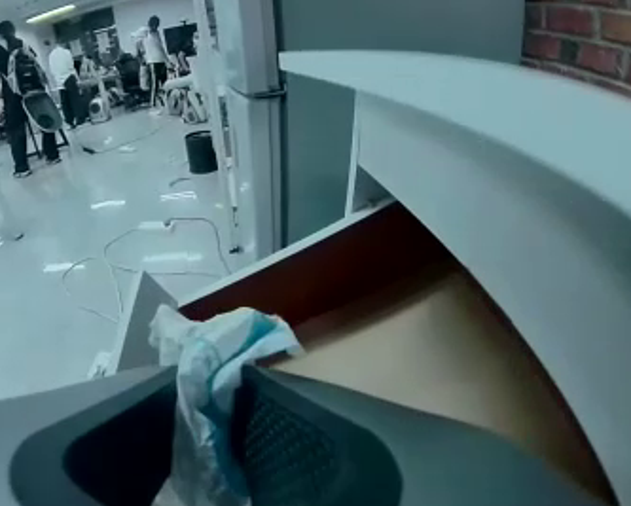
Query: Is the spot at pixel 91,186 in front of the spot at pixel 457,397, as seen from the camera?
A. No
B. Yes
Result: A.
Query: Estimate how far the spot at pixel 163,213 lies from the spot at pixel 180,8 in the physical scene.
A. 5.00 metres
B. 11.04 metres
C. 7.43 metres
D. 3.37 metres
Result: D.
Query: How far does the spot at pixel 213,218 sit from the spot at pixel 457,397?
A. 1.27 metres
B. 5.55 metres
C. 2.65 metres
Result: A.
Query: Estimate how far from the lens the spot at pixel 82,262 is.
A. 1.39 metres
B. 0.48 metres
C. 0.69 metres
D. 0.98 metres
Result: D.
